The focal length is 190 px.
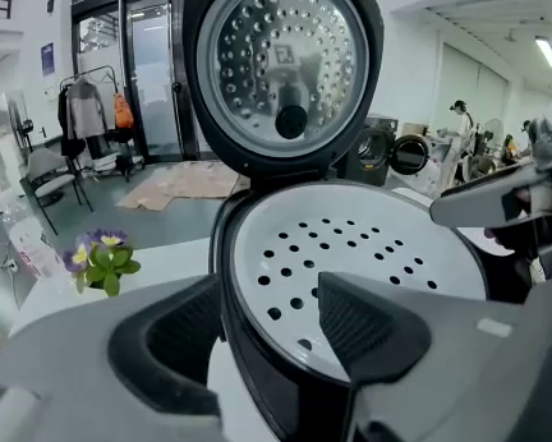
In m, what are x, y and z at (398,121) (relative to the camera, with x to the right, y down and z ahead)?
(1.359, -1.027, 1.722)

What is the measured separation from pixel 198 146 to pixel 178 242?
178.4 centimetres

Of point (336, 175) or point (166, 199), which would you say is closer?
point (166, 199)

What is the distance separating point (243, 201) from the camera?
0.771 ft

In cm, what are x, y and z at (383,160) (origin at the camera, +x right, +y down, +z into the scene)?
(126.1, -66.1, 198.9)

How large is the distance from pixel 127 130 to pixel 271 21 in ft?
8.98

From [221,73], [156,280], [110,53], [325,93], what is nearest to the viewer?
[221,73]

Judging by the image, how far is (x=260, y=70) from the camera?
0.17m

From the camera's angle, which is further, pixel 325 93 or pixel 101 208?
pixel 101 208

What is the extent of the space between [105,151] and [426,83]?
18.047ft

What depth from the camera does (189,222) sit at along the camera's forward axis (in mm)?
1634

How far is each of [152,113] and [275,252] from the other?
3078 mm

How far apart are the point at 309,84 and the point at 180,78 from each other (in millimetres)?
2769

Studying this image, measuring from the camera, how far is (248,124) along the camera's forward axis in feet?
0.68

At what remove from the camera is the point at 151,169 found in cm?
244.7

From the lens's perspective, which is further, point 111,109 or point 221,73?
point 111,109

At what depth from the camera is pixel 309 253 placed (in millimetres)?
154

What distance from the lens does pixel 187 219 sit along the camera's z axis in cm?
167.2

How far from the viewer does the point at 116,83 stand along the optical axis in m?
1.57

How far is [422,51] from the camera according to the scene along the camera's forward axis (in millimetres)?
1812

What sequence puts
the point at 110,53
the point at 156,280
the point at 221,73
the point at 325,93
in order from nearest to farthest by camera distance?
the point at 221,73
the point at 325,93
the point at 156,280
the point at 110,53

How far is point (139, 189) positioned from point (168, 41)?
6.521 ft

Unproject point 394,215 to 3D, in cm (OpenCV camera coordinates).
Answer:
(10.8, -0.2, 16.4)
